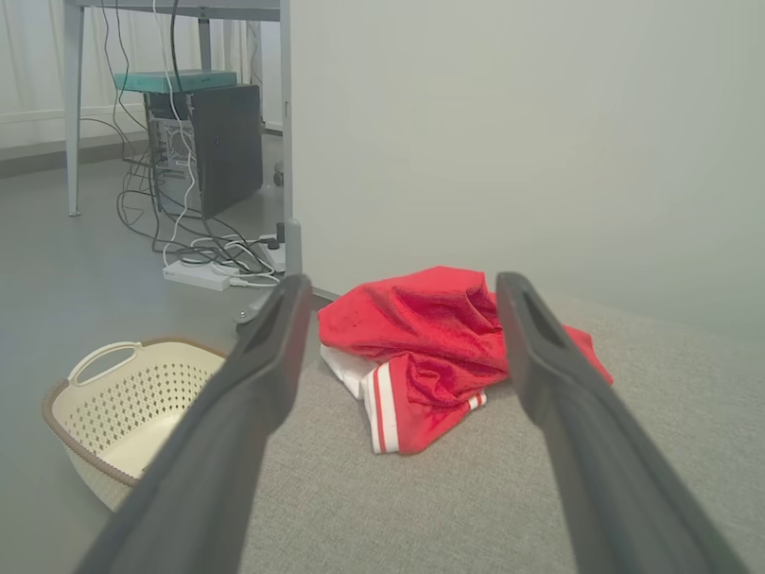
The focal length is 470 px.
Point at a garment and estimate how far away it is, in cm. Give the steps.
Pixel: (408, 329)
Edge pixels: (384, 281), (460, 420)
Apparent span = sqrt((460 - 384)^2 + (420 - 281)^2) = 158 px
Actual span: about 12.0 cm
Depth = focal length * actual span / apparent span = 470 * 12.0 / 158 = 35.7 cm
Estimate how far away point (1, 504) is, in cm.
65.8
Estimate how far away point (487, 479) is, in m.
0.293
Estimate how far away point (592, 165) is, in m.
0.757
